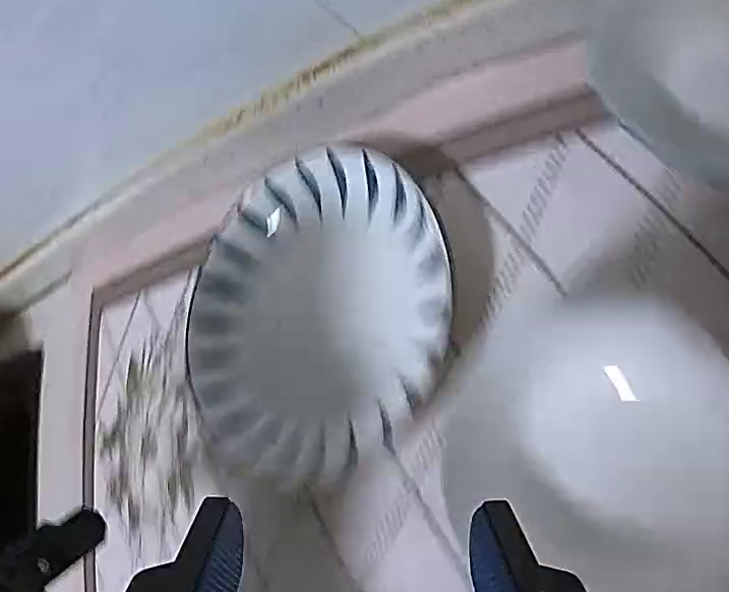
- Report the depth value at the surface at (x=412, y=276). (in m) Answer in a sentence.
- From the viewpoint of this photo, the surface at (x=412, y=276) is 0.309 metres away.
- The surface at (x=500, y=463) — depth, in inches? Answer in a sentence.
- From the lens, the surface at (x=500, y=463) is about 10.2 inches away.
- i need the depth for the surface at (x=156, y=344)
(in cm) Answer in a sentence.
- The estimated depth of the surface at (x=156, y=344) from the camera is 43.1 centimetres.
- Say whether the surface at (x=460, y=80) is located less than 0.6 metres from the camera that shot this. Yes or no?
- Yes.
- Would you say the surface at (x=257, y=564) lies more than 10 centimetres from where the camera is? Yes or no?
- Yes.
